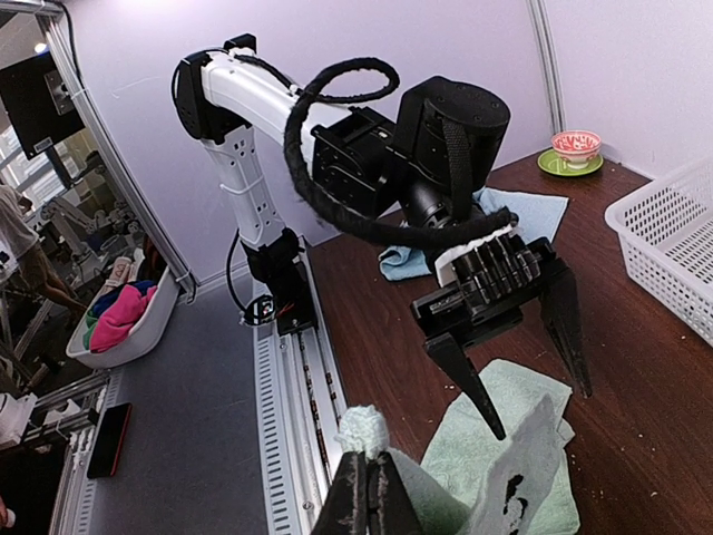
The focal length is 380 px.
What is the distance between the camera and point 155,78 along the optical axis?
0.594m

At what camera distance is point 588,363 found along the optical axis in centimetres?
38.4

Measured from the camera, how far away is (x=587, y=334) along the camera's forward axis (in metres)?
0.416

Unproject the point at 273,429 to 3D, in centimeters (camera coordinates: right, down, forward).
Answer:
(-11.8, 21.8, 46.1)

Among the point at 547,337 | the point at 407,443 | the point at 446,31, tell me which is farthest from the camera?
the point at 446,31

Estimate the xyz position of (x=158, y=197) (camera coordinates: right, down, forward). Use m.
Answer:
(-0.434, -0.143, 0.718)

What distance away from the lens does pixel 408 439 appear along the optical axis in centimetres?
39.6

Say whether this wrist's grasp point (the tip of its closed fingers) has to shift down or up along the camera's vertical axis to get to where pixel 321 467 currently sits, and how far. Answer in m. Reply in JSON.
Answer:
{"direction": "down", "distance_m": 0.182}

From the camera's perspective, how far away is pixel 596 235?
54.5 cm

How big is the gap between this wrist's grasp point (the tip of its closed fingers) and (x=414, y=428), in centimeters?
34.7

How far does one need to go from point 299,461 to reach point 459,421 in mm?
198

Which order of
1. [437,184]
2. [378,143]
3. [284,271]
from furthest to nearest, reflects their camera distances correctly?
[284,271], [378,143], [437,184]

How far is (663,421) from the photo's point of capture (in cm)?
28.7

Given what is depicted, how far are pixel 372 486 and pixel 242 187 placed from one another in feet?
1.584

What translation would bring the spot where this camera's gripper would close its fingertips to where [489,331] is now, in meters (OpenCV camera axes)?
(0.089, -0.007, 0.165)

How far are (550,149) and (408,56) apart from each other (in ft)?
1.335

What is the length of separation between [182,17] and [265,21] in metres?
0.164

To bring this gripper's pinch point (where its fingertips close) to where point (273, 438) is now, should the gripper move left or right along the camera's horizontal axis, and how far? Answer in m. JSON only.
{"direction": "left", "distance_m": 0.117}

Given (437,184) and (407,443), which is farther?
(407,443)

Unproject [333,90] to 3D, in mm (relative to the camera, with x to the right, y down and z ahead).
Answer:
(-58, -356, 716)

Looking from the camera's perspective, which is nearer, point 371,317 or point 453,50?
point 371,317

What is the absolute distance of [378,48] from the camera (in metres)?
0.690

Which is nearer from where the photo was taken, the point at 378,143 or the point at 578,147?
the point at 378,143

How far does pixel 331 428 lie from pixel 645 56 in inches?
33.06

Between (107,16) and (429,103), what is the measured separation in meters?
0.698

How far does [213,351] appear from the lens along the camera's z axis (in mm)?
638

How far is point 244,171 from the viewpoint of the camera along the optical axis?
19.09 inches
